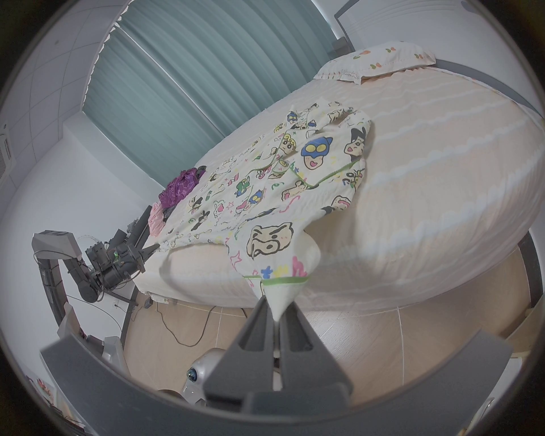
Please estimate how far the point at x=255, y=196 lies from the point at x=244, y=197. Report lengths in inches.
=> 1.8
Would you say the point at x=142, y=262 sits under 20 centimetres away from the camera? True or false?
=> false
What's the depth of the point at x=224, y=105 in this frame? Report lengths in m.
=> 1.353
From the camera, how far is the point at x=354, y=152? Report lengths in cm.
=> 17.5
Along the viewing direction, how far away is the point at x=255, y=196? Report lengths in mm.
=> 267
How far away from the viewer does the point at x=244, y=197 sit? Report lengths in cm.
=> 30.2
